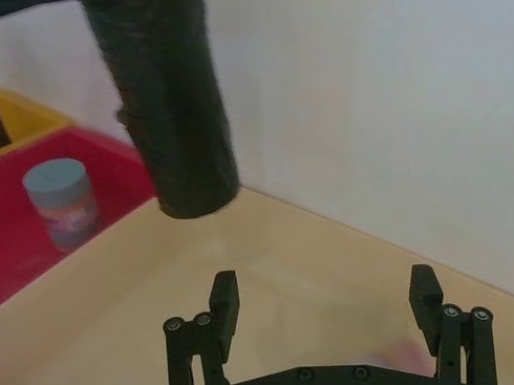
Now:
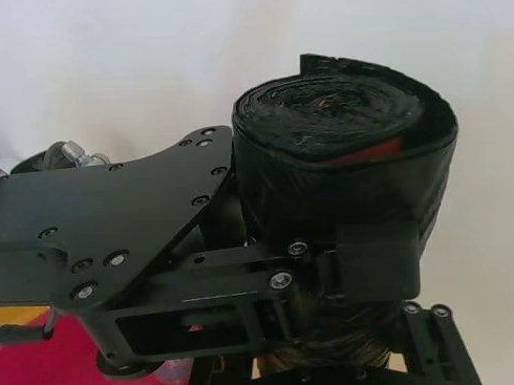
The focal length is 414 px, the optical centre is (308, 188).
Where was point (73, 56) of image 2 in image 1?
out of view
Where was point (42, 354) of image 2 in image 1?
out of view
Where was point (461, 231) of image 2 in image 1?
[309, 68]
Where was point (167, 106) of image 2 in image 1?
out of view
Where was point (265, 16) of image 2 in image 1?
out of view
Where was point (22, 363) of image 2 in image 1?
out of view
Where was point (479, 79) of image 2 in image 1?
out of view
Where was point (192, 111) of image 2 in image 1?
out of view
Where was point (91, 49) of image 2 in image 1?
out of view
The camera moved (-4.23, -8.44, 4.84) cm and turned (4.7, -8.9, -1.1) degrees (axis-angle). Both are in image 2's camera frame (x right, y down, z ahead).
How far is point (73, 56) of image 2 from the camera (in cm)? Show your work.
Match in image 1: out of view, so can't triangulate
Depth by eye: about 44.6 cm
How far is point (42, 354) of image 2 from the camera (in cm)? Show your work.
Match in image 1: out of view, so can't triangulate
Depth by eye: about 35.8 cm
